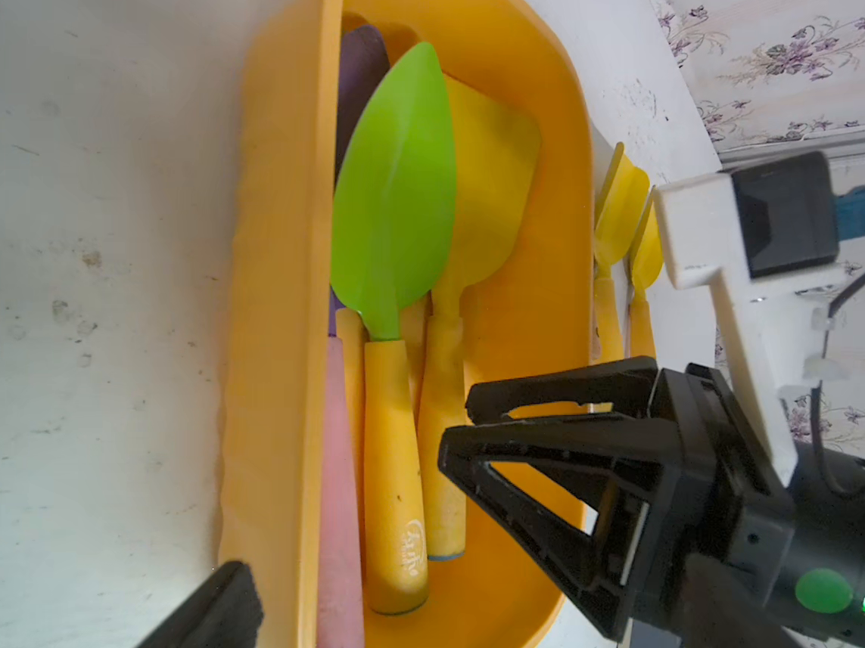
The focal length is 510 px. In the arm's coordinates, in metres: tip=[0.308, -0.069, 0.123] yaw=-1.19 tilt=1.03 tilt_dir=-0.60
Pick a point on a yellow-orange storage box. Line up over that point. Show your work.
Yellow-orange storage box: pixel (283, 323)
Where the gripper would land: (302, 517)
Error right in the picture ≈ 0.003 m
Error up in the picture ≈ 0.046 m
Picture right, in the arm's axes = (cos(yaw), sin(yaw)) = (cos(-1.19), sin(-1.19)) = (0.372, -0.928)
Picture up, in the arm's axes = (-sin(yaw), cos(yaw)) = (0.928, 0.372)
Move = error right · picture right + error up · picture up = 0.003 · (0.372, -0.928) + 0.046 · (0.928, 0.372) = (0.044, 0.014) m
Goal = tip + move = (0.308, -0.069) + (0.044, 0.014) = (0.352, -0.055) m
Distance to move = √(0.044² + 0.014²) = 0.046 m
Already lined up (within 0.02 m)? 0.046 ≥ 0.02, so no
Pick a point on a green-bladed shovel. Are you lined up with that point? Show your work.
Green-bladed shovel: pixel (393, 204)
Where the gripper would land: (302, 517)
Error right in the picture ≈ 0.065 m
Error up in the picture ≈ 0.089 m
Picture right, in the arm's axes = (cos(yaw), sin(yaw)) = (cos(-1.19), sin(-1.19)) = (0.372, -0.928)
Picture up, in the arm's axes = (-sin(yaw), cos(yaw)) = (0.928, 0.372)
Move = error right · picture right + error up · picture up = 0.065 · (0.372, -0.928) + 0.089 · (0.928, 0.372) = (0.107, -0.027) m
Goal = tip + move = (0.308, -0.069) + (0.107, -0.027) = (0.415, -0.096) m
Distance to move = √(0.107² + (-0.027)²) = 0.110 m
Lined up (within 0.02 m)? 0.110 ≥ 0.02, so no
